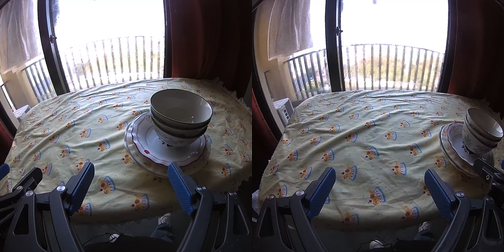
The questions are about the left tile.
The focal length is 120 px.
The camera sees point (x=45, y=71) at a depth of 1.789 m.
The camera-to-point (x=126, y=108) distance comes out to 0.432 m.
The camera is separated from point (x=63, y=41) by 0.552 m.
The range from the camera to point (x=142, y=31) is 0.588 m.
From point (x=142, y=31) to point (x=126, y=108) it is 0.583 m.
